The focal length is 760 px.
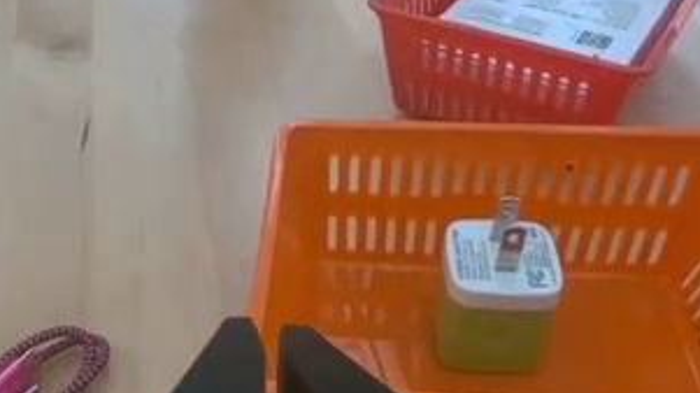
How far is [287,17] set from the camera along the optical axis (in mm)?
445

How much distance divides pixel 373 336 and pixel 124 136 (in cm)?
16.3

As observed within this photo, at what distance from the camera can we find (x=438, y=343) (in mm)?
256

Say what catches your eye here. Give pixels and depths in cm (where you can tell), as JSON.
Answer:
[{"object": "orange basket", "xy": [570, 268]}, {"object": "white printed card", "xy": [589, 3], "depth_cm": 38.5}, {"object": "white-and-green charger", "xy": [503, 291], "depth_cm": 23.6}]

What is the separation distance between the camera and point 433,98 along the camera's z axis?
0.356m

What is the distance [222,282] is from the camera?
0.931 feet

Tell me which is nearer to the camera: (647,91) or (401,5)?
(401,5)

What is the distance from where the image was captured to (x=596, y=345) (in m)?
0.270

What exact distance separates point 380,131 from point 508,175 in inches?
1.84

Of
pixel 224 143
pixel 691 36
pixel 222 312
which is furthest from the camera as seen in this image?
pixel 691 36

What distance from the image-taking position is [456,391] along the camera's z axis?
0.251m

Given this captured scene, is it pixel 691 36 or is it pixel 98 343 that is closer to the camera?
pixel 98 343

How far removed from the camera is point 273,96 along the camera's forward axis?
0.383 metres

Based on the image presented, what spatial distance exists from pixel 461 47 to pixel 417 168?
78mm

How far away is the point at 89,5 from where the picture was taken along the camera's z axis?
1.492 ft

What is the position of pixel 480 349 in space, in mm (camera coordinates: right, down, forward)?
(40, 49, 249)

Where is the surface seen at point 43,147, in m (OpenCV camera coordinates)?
(-0.145, -0.024, 0.343)

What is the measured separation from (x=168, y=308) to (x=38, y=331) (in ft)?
0.158
